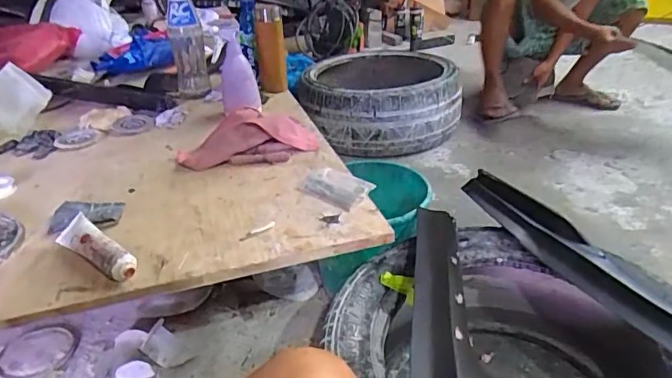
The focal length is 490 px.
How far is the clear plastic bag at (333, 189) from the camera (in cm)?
81.0
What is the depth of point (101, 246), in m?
0.658
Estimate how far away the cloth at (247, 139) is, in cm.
92.4
